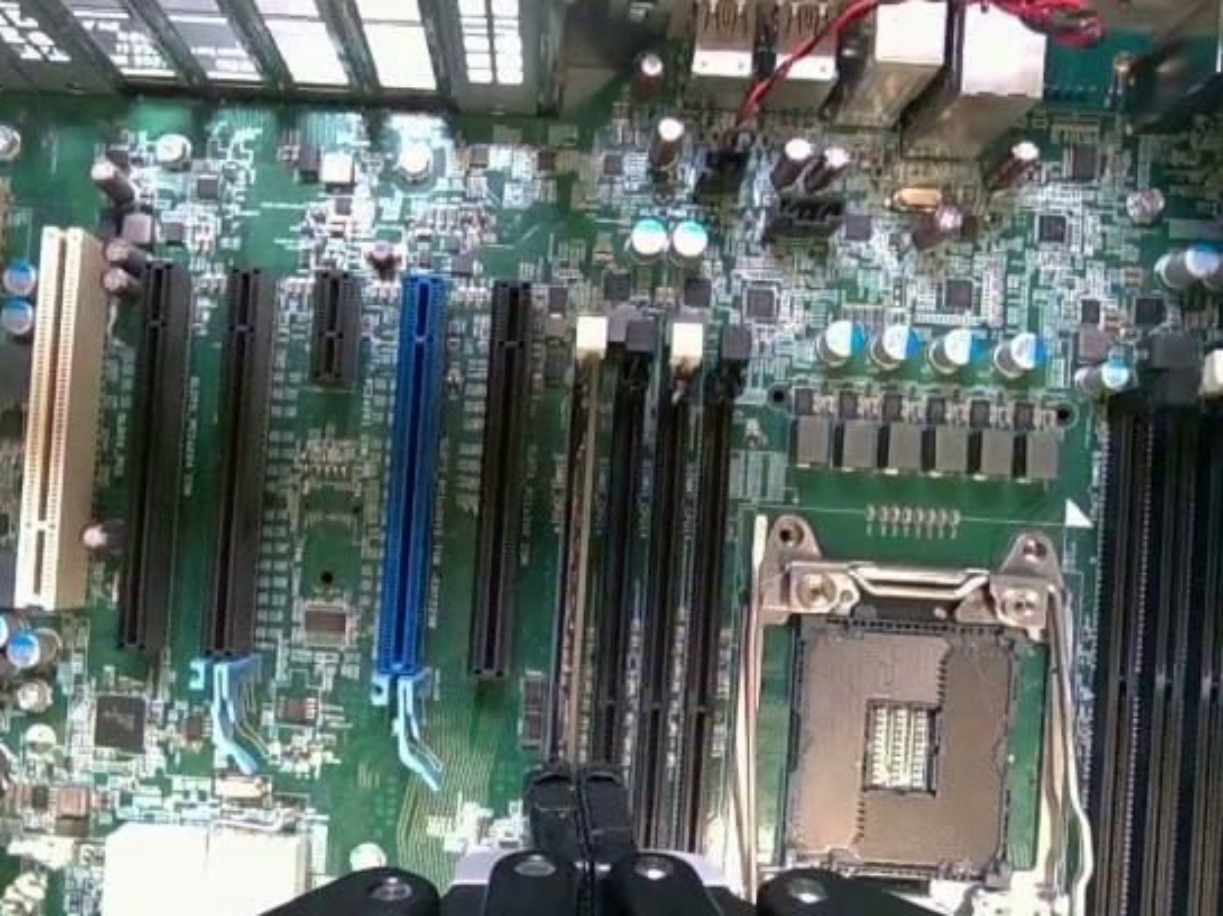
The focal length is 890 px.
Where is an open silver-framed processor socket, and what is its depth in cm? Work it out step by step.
Pixel: (903, 721)
Endpoints: (736, 720), (1076, 741)
Size in pixels = sqrt((1076 - 736)**2 + (741 - 720)**2) = 341 px
True size ~ 7.6 cm
Distance = focal length * true size / size in pixels = 890 * 7.6 / 341 = 19.8 cm
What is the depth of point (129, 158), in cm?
21.0
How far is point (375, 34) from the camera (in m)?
0.183
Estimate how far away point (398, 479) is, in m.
0.199
